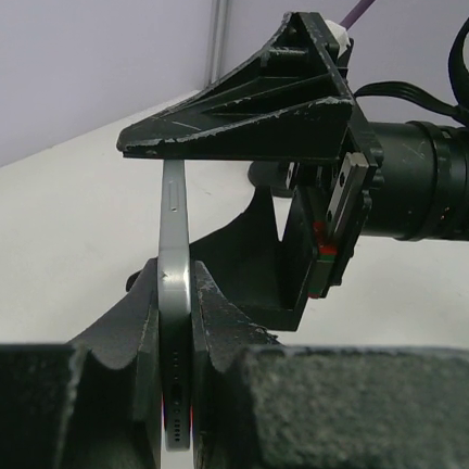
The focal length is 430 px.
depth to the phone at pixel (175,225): 12.4 cm.
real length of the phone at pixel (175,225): 9.2 cm.
